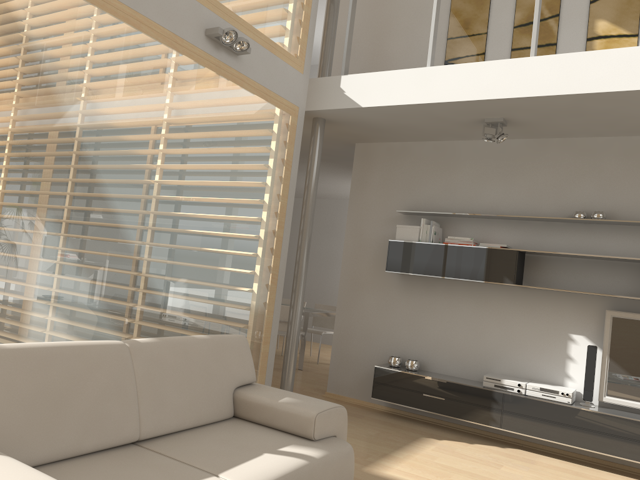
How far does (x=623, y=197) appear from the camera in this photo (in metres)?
4.60

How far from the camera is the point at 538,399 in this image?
4.48m

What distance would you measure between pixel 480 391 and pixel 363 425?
3.43 ft

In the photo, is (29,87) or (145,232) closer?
(29,87)

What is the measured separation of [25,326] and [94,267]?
0.49m

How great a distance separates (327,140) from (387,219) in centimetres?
110

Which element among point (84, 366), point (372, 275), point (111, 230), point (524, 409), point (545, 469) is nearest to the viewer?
point (84, 366)

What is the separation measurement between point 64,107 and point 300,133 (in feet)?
7.61

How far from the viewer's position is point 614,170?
15.3ft

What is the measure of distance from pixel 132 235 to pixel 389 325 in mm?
2921

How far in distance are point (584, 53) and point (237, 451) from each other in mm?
3428

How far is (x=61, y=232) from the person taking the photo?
120 inches

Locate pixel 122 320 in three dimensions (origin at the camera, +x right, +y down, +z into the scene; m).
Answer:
(-1.23, 0.50, 3.44)

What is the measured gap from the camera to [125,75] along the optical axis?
3.33m

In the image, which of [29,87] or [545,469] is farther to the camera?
[545,469]

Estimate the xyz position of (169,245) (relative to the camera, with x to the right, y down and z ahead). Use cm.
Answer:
(-101, 4, 373)

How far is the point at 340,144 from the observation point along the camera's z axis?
6.09 meters

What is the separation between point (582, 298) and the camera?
15.3 feet

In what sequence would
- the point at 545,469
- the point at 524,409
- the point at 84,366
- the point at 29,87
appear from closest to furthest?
1. the point at 84,366
2. the point at 29,87
3. the point at 545,469
4. the point at 524,409

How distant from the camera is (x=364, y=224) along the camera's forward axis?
5.80 metres

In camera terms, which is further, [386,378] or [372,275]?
[372,275]

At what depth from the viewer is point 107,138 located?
3261mm

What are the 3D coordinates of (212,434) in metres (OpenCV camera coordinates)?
(-0.51, 0.93, 2.65)
